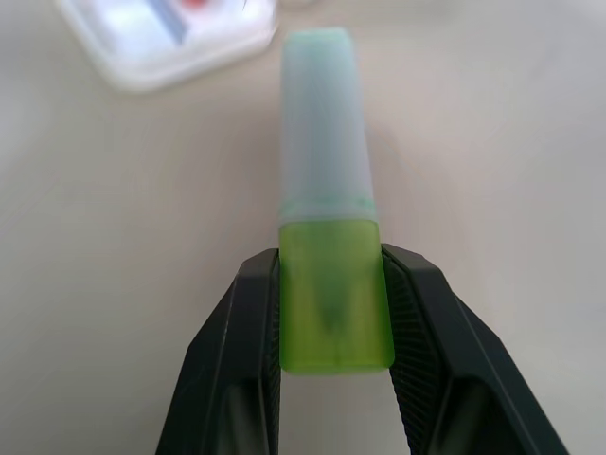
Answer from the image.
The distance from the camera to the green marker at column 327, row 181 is 0.092 m.
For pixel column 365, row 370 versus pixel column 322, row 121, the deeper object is pixel column 322, row 121.
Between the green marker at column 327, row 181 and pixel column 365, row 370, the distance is 0.044 m.
